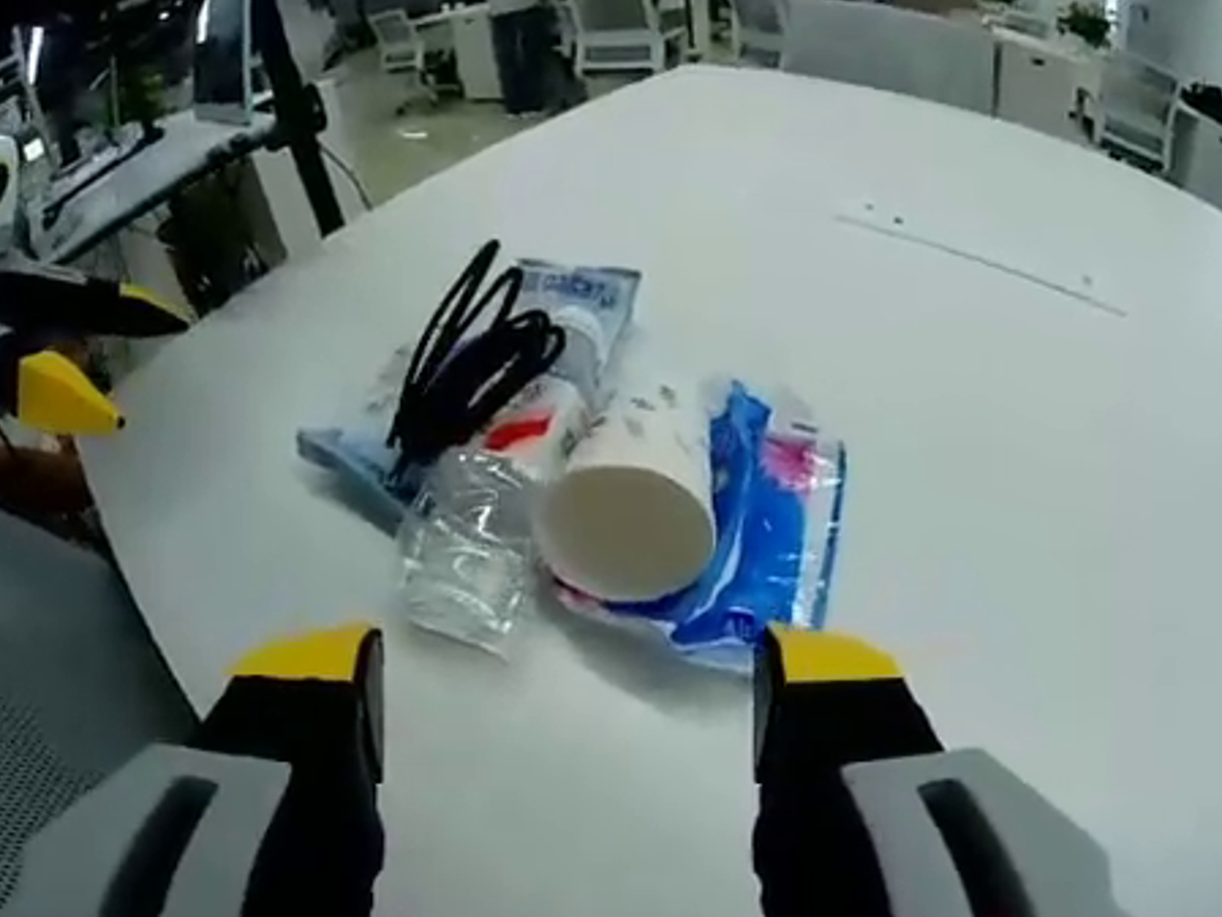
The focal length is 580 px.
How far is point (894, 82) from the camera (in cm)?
86.2
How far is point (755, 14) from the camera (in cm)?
217.7
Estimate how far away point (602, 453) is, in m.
0.197
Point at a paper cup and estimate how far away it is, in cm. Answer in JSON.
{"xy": [624, 534], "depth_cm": 20.1}
